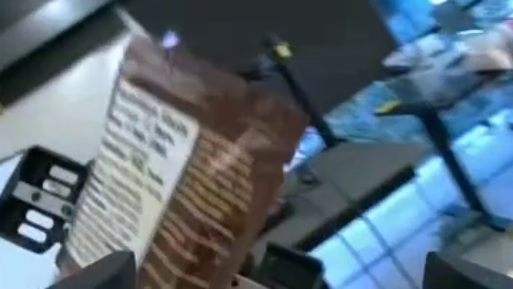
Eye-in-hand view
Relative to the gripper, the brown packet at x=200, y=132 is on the left.
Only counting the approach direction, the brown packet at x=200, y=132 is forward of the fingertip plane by 58 mm.
